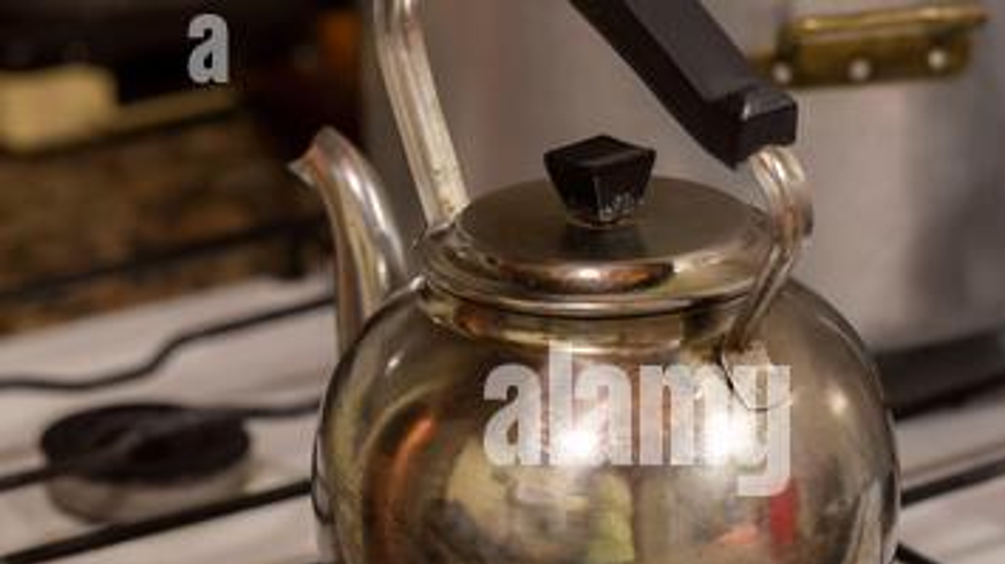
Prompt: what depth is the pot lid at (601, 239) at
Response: Approximately 115 centimeters

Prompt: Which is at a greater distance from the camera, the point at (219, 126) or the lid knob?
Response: The point at (219, 126)

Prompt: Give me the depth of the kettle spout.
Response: Approximately 124 centimeters

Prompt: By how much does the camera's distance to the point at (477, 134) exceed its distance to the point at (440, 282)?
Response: Approximately 25 centimeters

